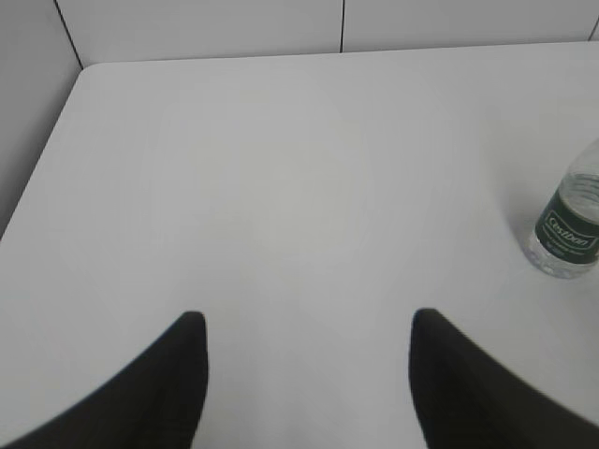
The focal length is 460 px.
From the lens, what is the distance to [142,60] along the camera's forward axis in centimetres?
72.9

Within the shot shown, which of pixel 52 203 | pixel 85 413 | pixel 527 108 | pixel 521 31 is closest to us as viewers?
pixel 85 413

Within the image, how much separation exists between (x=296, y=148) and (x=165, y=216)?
7.00 inches

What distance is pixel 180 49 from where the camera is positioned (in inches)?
28.13

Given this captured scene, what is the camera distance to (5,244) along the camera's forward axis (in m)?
0.472

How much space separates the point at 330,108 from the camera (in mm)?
623

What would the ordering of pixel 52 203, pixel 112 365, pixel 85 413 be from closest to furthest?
pixel 85 413, pixel 112 365, pixel 52 203

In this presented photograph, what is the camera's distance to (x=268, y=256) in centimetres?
44.8

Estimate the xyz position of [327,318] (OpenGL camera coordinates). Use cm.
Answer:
(2.4, -9.5, -39.9)

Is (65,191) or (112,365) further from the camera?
(65,191)

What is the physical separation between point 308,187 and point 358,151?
0.088 m

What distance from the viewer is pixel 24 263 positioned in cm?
45.4

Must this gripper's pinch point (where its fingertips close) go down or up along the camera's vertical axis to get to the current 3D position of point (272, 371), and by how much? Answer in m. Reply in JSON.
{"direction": "down", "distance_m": 0.094}

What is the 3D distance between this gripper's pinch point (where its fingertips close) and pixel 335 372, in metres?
0.264

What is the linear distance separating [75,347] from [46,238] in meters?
0.143

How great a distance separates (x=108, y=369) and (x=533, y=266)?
1.258 ft

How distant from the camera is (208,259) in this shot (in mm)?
449

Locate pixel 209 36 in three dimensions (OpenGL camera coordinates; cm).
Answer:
(-13.7, 26.3, -70.2)

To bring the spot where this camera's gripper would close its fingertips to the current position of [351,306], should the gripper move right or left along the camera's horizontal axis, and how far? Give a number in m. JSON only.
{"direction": "right", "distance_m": 0.043}

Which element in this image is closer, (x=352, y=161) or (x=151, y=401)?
(x=151, y=401)

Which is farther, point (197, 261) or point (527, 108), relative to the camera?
point (527, 108)

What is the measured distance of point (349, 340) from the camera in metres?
0.384

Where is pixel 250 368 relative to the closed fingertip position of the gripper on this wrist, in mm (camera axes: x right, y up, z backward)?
(-42, -92, -251)

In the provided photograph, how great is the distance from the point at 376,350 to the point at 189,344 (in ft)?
0.992

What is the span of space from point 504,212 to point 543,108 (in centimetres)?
21.2

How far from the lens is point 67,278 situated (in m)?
0.440

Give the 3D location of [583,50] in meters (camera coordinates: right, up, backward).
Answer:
(0.431, 0.240, -0.704)
